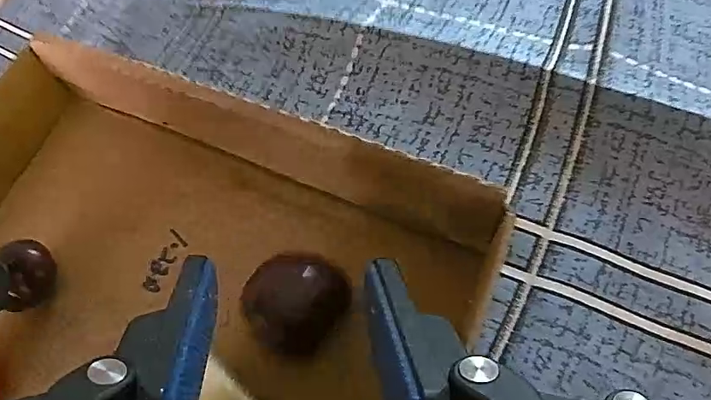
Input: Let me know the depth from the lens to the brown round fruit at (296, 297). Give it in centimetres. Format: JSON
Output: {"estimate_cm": 13.3}
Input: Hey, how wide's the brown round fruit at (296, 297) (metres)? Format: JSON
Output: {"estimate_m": 0.026}
